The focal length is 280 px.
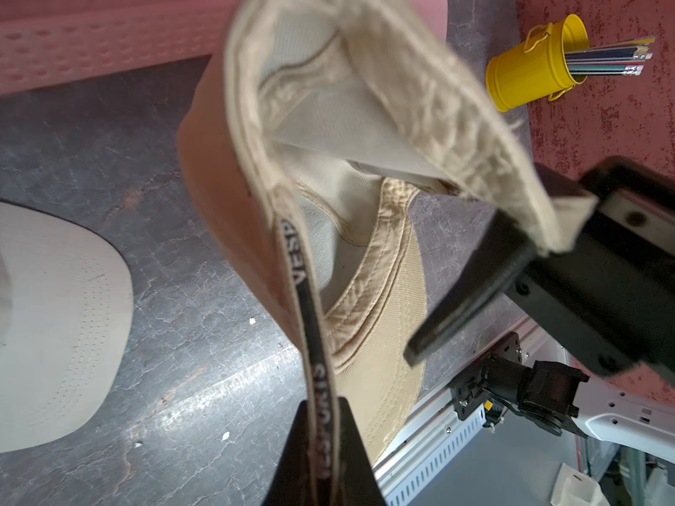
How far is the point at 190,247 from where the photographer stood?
278 millimetres

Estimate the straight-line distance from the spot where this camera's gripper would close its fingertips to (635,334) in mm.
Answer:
127

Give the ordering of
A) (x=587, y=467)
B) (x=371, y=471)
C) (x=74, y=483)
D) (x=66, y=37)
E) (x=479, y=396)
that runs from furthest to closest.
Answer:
(x=587, y=467) > (x=479, y=396) > (x=74, y=483) > (x=66, y=37) > (x=371, y=471)

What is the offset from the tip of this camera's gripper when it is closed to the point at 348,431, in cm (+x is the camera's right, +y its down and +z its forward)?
(0.7, -0.6, -1.9)

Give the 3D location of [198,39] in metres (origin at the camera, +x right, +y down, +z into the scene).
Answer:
(-0.124, -0.178, 0.245)

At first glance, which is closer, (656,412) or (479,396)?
(656,412)

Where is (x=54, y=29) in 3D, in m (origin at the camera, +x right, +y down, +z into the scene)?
(-0.176, -0.130, 0.167)

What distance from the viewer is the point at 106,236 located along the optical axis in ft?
0.795

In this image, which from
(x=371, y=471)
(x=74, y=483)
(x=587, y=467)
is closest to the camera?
(x=371, y=471)

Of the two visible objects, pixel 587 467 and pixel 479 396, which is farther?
pixel 587 467

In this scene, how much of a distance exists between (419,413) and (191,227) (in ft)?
1.372

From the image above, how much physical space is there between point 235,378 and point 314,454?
0.277 meters

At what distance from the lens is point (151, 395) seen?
0.264 metres

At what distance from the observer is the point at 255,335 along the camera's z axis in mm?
315

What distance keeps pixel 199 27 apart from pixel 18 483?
37.7 cm

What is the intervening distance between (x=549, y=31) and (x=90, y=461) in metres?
0.744

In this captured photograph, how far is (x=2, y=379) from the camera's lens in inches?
7.75

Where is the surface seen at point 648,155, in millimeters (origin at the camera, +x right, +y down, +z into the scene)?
(542, -160, 526)

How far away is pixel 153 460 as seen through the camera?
0.266 metres

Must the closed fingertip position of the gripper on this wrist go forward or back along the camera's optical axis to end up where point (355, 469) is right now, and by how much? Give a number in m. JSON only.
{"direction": "back", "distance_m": 0.030}

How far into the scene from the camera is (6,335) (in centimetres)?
19.5

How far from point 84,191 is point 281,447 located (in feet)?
1.053

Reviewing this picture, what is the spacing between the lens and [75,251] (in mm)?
226

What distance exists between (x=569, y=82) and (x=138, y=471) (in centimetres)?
72.1

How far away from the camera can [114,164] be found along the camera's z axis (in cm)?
24.3

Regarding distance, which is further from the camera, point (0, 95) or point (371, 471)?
point (0, 95)

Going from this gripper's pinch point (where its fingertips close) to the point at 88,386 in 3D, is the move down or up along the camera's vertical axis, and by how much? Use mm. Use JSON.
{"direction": "down", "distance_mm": 54}
